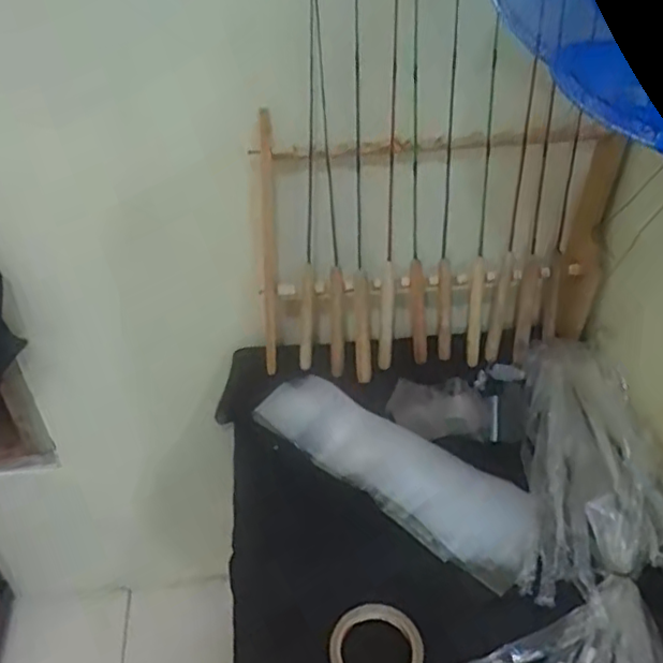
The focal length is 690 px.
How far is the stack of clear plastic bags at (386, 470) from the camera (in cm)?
87.0
